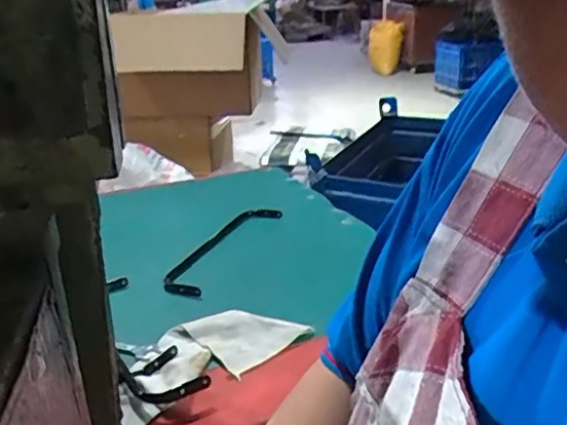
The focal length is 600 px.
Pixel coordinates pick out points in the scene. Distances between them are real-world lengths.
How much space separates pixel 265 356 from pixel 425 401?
0.617 meters

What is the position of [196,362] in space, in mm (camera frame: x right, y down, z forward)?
(-118, 204, 809)

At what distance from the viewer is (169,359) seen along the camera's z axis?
822 mm

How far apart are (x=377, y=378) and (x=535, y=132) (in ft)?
0.428

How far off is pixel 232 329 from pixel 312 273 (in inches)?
17.15

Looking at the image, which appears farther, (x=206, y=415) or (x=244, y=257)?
(x=244, y=257)

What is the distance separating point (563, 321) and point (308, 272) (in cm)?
108.8

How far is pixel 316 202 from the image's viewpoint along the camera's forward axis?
4.610 feet

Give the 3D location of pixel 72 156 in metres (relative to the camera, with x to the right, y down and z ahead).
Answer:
(-0.083, -0.022, 0.236)

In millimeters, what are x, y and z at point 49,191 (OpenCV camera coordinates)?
(-96, -9, 245)

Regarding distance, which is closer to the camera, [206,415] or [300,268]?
[206,415]

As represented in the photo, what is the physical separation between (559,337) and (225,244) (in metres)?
1.055

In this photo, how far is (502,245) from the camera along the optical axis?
246 millimetres

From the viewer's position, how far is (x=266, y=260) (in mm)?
1271

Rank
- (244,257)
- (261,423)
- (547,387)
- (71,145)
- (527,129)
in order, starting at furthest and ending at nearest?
(244,257) → (261,423) → (527,129) → (71,145) → (547,387)

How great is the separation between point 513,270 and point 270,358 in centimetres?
63.1

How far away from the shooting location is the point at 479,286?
0.246 metres

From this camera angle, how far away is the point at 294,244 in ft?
4.266

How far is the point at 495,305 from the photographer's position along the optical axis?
0.782 feet

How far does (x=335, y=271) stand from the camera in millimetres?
1298

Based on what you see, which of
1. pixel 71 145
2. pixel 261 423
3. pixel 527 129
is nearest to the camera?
pixel 71 145

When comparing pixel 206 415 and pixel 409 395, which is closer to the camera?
pixel 409 395

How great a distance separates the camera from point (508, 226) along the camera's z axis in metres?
0.247
